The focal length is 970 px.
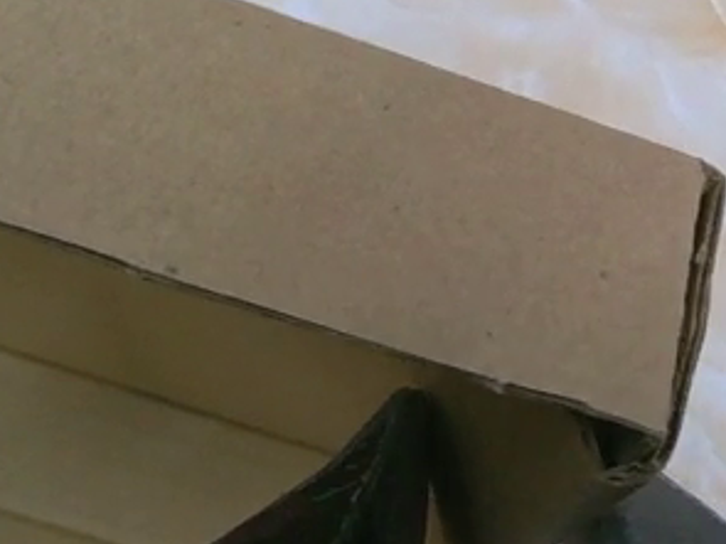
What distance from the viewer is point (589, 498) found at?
96 millimetres

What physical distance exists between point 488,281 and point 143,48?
0.126ft

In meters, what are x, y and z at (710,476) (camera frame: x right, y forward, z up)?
(0.079, 0.212, -0.047)

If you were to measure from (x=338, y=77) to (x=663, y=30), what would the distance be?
0.666 feet

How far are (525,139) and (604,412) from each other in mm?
26

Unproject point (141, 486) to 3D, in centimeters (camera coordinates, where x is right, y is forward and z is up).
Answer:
(-4.3, 20.1, -4.3)

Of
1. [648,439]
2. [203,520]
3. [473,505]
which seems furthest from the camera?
[203,520]

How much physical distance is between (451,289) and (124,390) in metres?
0.141

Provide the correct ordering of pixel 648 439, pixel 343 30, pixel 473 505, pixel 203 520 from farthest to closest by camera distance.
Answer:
pixel 343 30
pixel 203 520
pixel 473 505
pixel 648 439

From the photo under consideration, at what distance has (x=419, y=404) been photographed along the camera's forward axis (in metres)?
0.135

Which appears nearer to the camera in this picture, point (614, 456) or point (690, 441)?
point (614, 456)

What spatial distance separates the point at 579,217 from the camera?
84 millimetres

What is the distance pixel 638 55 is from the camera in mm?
262

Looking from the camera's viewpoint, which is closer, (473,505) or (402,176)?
(402,176)

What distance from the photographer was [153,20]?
94 mm

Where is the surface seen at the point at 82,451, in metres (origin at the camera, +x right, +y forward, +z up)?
(-0.055, 0.203, -0.036)

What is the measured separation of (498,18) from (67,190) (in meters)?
0.197

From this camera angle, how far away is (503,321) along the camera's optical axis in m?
0.080

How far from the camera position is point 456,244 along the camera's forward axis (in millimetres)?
83

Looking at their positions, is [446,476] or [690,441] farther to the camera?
[690,441]

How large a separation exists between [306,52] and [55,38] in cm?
2.2

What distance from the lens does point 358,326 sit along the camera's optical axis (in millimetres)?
80

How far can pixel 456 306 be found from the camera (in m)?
0.081
